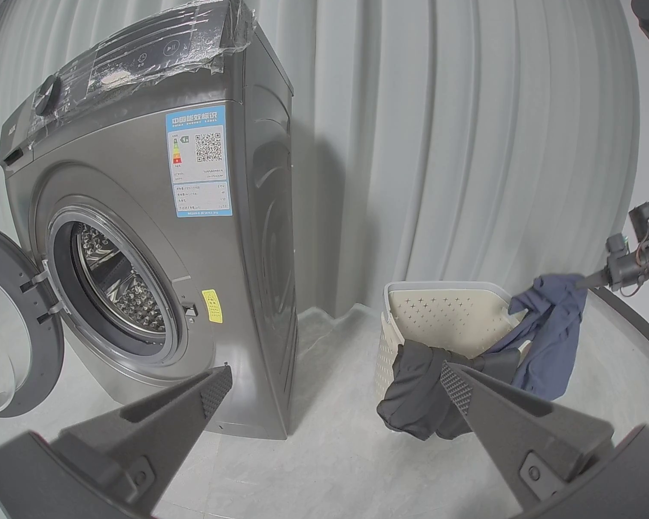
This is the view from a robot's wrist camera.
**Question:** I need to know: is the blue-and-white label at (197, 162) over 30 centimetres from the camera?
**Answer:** No

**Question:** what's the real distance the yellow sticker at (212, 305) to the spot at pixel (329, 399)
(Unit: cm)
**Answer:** Approx. 53.7 centimetres

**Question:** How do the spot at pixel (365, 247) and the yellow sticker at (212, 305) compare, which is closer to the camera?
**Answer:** The yellow sticker at (212, 305)

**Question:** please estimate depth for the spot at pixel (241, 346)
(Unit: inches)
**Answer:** Approx. 12.2 inches

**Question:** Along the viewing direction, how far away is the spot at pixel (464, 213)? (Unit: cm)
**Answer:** Approx. 82.0 centimetres

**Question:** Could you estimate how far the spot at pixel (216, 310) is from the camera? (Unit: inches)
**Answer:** Approx. 10.9 inches

